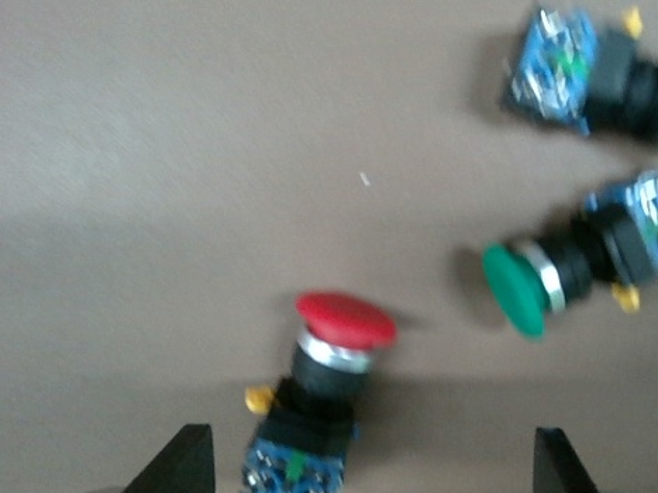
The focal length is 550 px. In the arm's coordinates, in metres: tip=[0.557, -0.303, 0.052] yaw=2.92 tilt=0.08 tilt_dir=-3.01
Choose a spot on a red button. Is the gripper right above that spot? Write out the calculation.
Red button: at (323, 390)
Spot straight below the gripper: (372, 398)
Offset right in the image ≈ -0.017 m
Offset up in the image ≈ 0.014 m
Image right, in the arm's axes = (cos(yaw), sin(yaw)) = (cos(2.92), sin(2.92)) = (-0.976, 0.220)
Image up, in the arm's axes = (-sin(yaw), cos(yaw)) = (-0.220, -0.976)
Move = offset right × image right + offset up × image up = -0.017 × (-0.976, 0.220) + 0.014 × (-0.220, -0.976) = (0.014, -0.017) m
Target = tip + move = (0.557, -0.303) + (0.014, -0.017) = (0.571, -0.320) m
Length of the move = √(0.014² + (-0.017)²) = 0.022 m
Lined up (within 0.02 m)? 0.022 ≥ 0.02, so no
